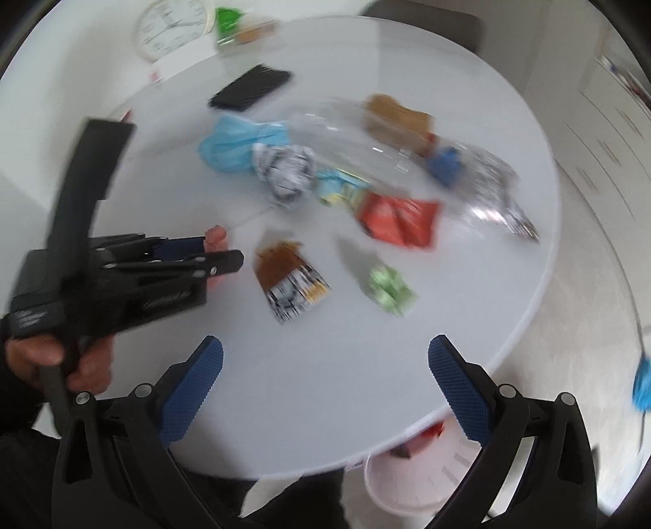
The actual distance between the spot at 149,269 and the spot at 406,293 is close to 17.7 cm.
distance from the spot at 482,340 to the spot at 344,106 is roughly 33.4 cm
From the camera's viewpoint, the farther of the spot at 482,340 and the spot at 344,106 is the spot at 344,106.
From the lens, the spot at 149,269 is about 12.1 cm away.
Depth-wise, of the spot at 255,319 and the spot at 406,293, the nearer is the spot at 406,293.
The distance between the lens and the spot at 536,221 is 21.1 cm.
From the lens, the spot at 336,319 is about 20.3 cm away.
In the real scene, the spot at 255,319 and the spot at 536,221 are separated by 32.4 cm, point to point.
